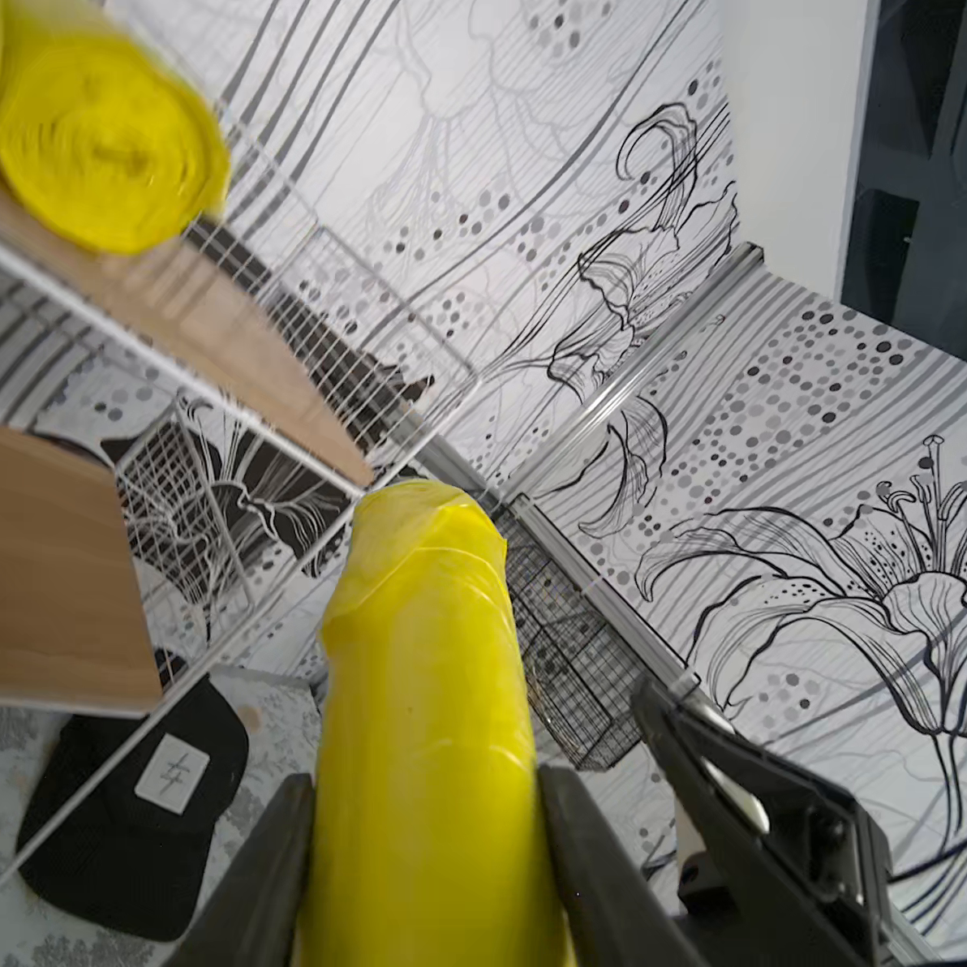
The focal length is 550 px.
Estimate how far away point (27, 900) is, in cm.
40.1
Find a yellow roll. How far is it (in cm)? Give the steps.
Pixel: (107, 140)
Endpoints: (23, 203), (149, 58)
Apparent size = √((149 − 23)² + (203 − 58)²) = 192 px
Real size ≈ 4.9 cm
Depth = focal length × real size ÷ apparent size = 550 × 4.9 ÷ 192 = 14.0 cm
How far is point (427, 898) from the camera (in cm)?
7.3
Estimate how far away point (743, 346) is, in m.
0.77
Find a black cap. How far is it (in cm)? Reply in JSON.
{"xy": [118, 867], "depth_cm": 44.4}
